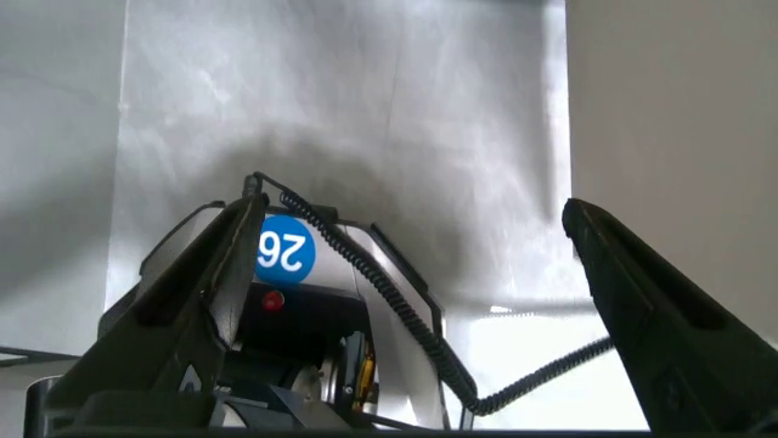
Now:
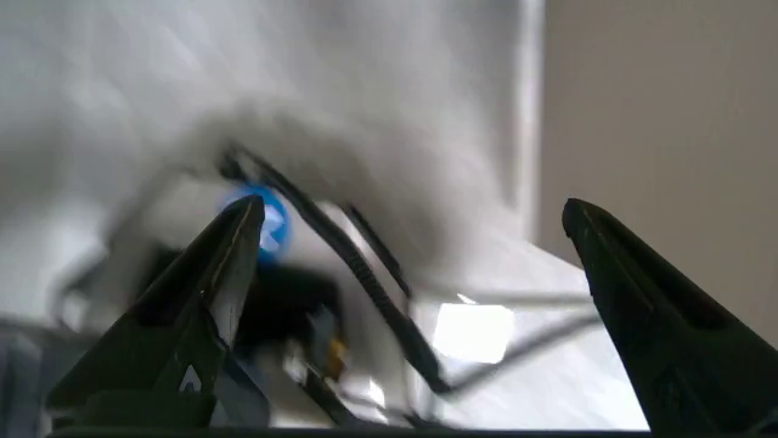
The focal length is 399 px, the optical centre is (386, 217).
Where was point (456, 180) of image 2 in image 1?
[485, 195]
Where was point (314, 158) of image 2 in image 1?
[342, 182]
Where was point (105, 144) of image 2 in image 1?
[143, 180]
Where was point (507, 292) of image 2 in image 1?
[546, 304]
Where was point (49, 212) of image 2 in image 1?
[95, 248]
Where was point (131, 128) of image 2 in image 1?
[167, 163]
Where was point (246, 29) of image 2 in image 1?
[270, 61]
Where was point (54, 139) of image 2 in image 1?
[97, 179]
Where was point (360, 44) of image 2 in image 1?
[381, 67]
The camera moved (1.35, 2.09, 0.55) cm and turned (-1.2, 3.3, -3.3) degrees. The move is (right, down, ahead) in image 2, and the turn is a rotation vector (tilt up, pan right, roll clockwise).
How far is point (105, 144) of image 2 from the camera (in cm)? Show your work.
Match in image 1: (143, 180)
Lens distortion: small
Corrected for the turn = (143, 180) rotated by (1.2, -3.3, 3.3) degrees = (113, 155)
Disparity in y = 155 - 144 = 11 px
Pixels from centre = 155 - 217 = -62 px
Depth = (focal length * move down - pixels from centre * move ahead) / disparity = (399 * 2.09 - (-62) * 0.55) / 11 = (833.91 - (-34.1)) / 11 = 868.01 / 11 = 78.9 cm
